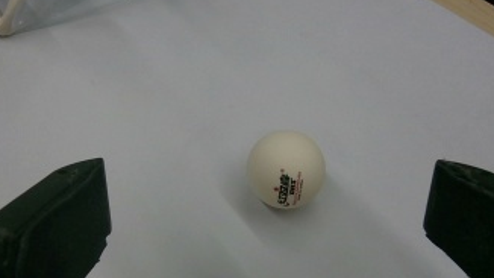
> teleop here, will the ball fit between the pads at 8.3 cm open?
Yes
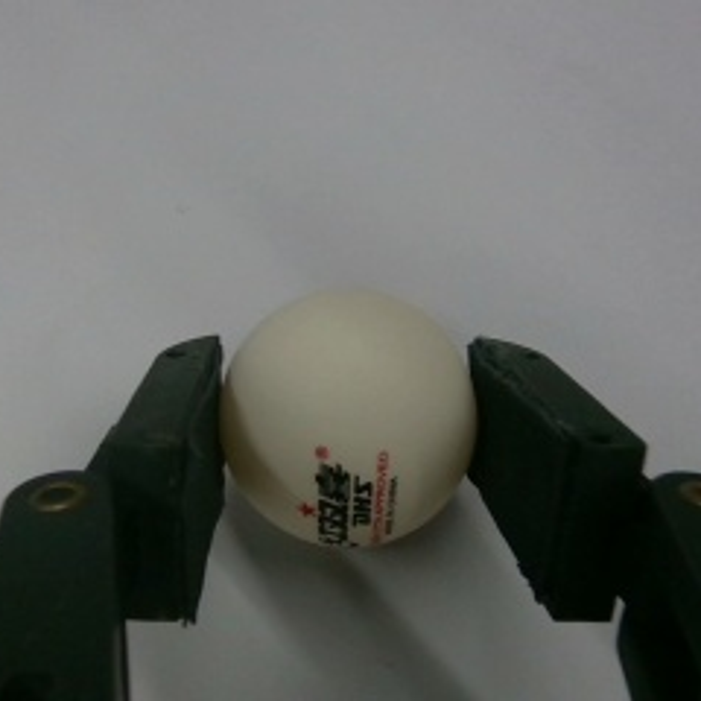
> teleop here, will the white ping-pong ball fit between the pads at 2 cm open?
No
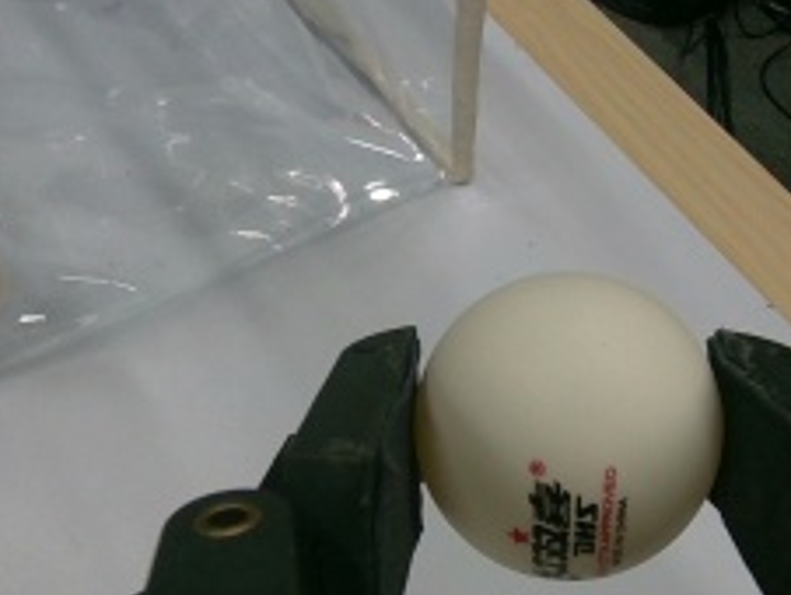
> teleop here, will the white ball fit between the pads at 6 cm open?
Yes
